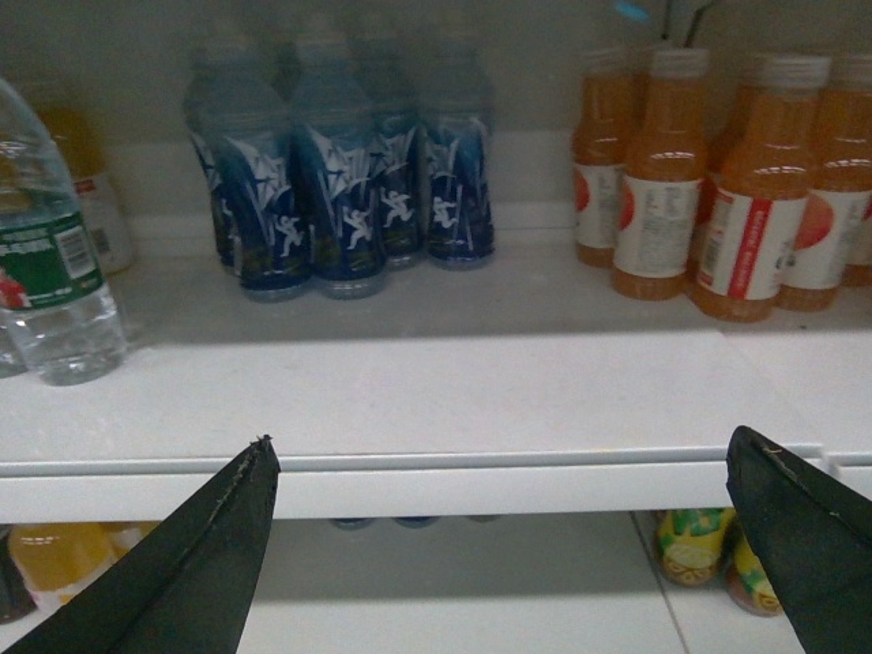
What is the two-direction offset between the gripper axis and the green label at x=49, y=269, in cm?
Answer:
left: 26.1 cm, down: 6.6 cm
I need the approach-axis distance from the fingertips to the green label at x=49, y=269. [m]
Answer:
approximately 0.249 m
